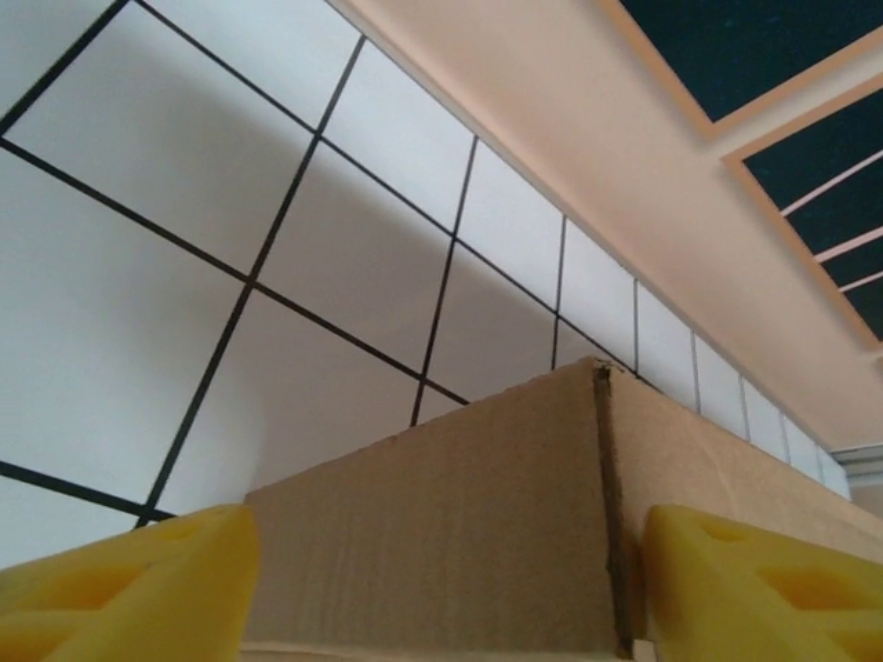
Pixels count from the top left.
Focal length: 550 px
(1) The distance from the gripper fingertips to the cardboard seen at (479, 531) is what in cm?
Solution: 1.6
